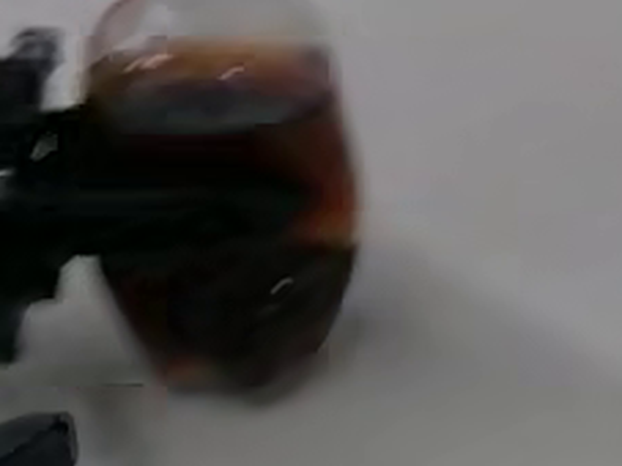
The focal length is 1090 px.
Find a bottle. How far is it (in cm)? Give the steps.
Location: (212, 75)
Opposite edges: (105, 124), (337, 106)
Span in the image = √((337 - 105)² + (124 - 106)²) = 233 px
Physical span ≈ 6.0 cm
Depth = focal length · physical span / span in the image = 1090 · 6.0 / 233 = 28.1 cm
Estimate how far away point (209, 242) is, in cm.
28.4
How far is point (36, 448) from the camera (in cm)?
9.2
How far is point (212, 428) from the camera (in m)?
0.329
